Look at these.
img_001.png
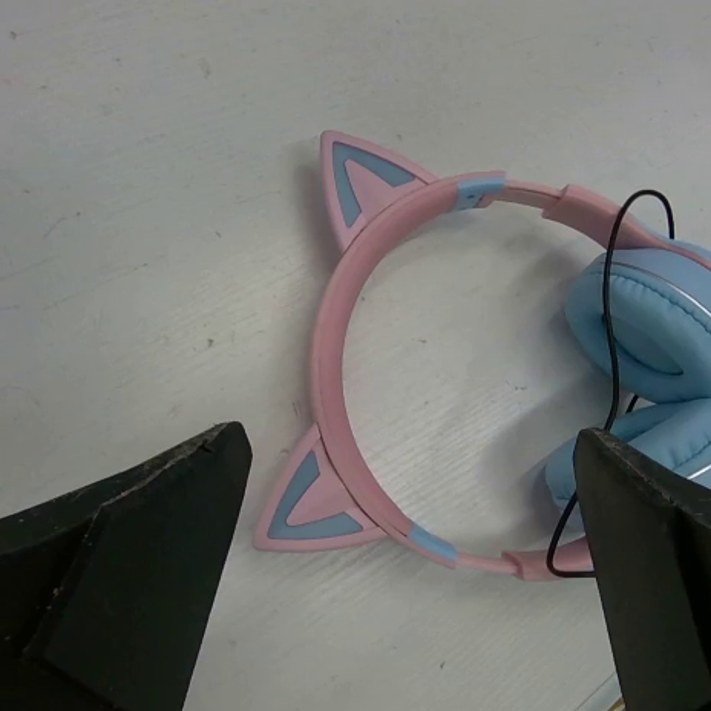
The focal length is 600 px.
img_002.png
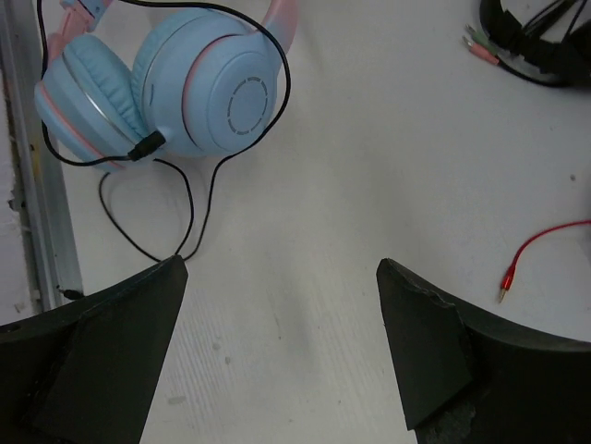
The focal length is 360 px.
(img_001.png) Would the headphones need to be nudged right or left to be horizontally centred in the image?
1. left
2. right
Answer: 1. left
